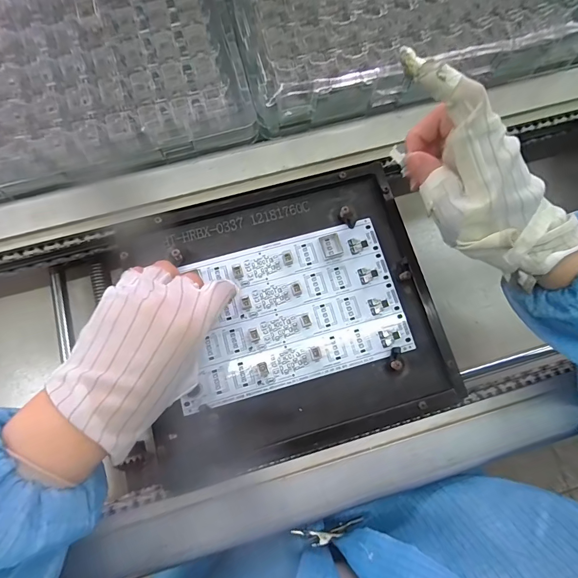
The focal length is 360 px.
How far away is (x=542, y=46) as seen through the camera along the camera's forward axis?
1.112 ft

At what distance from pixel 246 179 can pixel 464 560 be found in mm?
339

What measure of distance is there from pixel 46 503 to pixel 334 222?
0.955 ft

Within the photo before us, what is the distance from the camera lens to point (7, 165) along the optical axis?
32.3cm

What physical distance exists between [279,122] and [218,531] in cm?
36.0

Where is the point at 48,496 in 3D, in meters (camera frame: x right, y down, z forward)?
(-0.125, 0.108, 0.188)

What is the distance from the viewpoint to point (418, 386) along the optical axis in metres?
0.31

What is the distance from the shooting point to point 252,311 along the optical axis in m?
0.33

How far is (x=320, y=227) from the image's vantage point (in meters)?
0.35

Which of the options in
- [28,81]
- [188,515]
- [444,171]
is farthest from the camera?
[28,81]

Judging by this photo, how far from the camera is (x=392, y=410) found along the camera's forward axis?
30.4 centimetres

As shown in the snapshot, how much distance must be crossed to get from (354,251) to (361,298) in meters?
0.04

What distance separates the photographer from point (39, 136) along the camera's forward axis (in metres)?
0.32

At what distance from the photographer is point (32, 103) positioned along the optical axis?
0.33 meters

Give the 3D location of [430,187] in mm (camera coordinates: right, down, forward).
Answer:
(101, -73, 257)

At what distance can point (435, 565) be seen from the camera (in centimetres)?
22.3

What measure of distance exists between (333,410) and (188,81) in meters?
0.33

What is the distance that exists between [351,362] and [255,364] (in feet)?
0.28

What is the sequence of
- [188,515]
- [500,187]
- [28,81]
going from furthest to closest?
[28,81]
[188,515]
[500,187]

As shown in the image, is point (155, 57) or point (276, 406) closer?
point (276, 406)

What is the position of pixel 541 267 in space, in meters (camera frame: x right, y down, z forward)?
(0.166, -0.014, 0.237)

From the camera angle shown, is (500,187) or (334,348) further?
(334,348)
